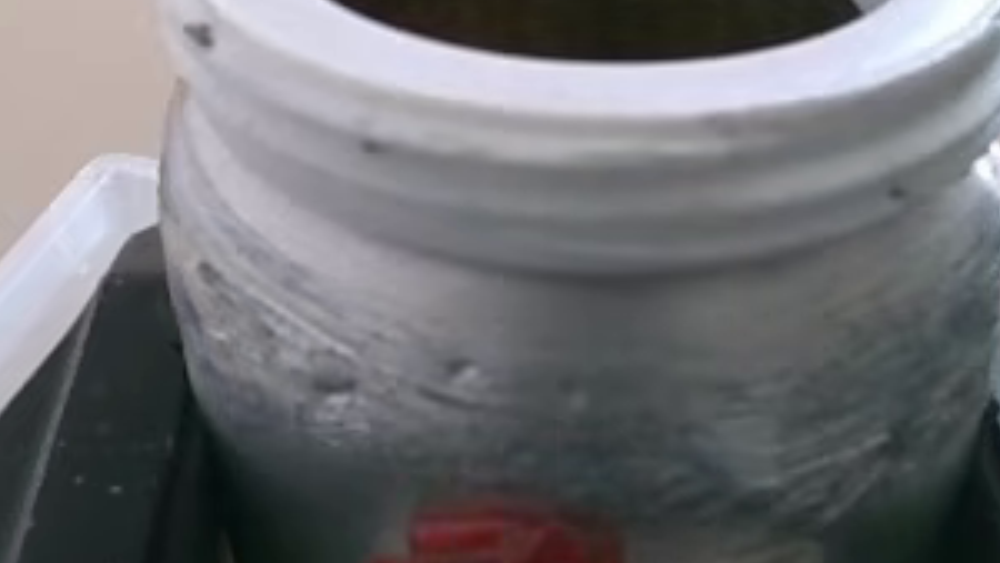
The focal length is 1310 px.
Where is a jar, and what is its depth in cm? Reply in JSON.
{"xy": [498, 218], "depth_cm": 5.2}
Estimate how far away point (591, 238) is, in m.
0.052
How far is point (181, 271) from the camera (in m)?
0.064
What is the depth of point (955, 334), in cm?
6.1
